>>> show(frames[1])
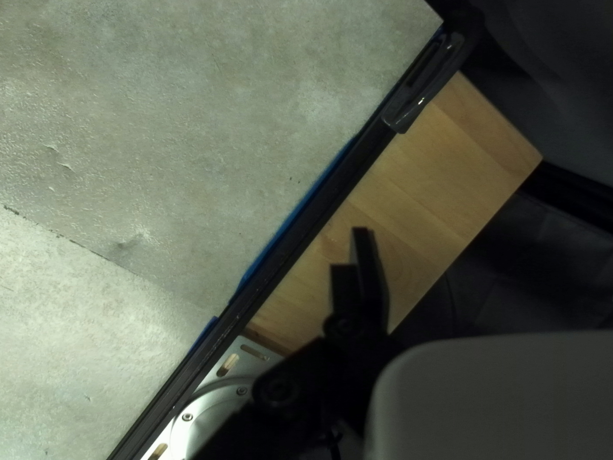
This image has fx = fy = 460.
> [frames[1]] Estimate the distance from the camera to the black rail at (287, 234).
14.7 inches.
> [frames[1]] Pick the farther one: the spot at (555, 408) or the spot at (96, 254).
The spot at (96, 254).
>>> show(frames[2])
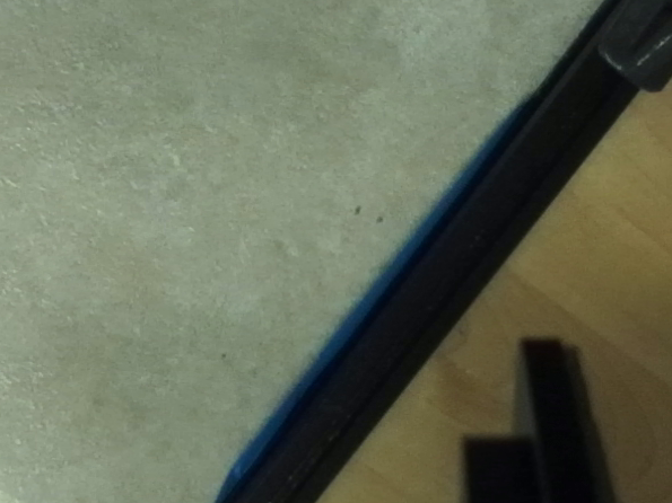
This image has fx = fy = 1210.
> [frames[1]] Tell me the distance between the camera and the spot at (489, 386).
2.8 inches.
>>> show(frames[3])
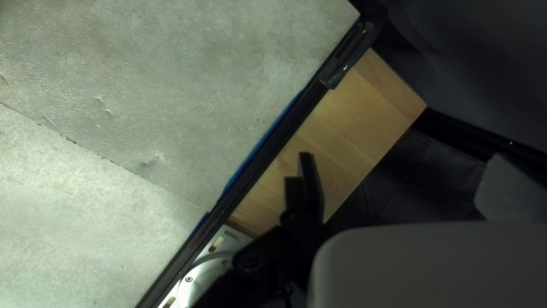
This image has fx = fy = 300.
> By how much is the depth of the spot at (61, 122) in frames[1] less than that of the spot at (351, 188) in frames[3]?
4.4 inches.
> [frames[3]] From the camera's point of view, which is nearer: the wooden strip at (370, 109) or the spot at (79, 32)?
The spot at (79, 32).
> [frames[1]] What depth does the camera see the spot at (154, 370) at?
16.2 inches.
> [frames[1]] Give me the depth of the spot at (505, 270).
55.5 inches.
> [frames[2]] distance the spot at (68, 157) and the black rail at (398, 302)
4.2 inches.
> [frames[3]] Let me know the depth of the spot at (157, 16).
12.1 inches.
